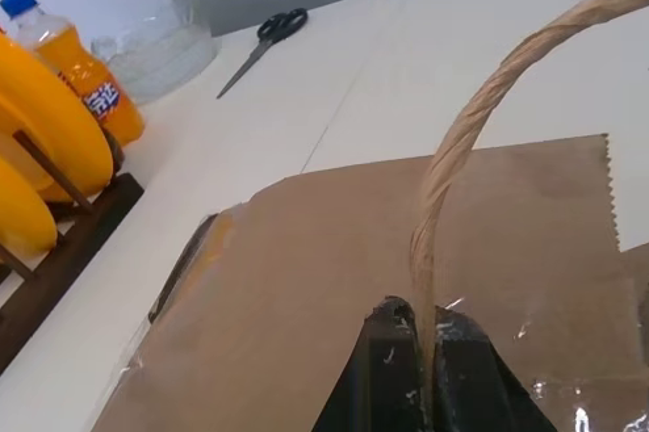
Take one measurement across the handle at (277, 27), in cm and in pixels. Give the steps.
Physical size ~ 6.6 cm
Opposite edges: (258, 37), (307, 13)
Apparent size = sqrt((307 - 258)**2 + (37 - 13)**2) = 55 px
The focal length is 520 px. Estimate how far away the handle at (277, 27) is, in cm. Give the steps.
Distance from the camera = focal length * physical size / apparent size = 520 * 6.6 / 55 = 62.4 cm
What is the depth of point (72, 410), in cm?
28.6
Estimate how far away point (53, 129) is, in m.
0.392
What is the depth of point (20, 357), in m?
0.345
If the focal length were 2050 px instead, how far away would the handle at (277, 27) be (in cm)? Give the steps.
Distance from the camera = focal length * physical size / apparent size = 2050 * 6.6 / 55 = 246.0 cm
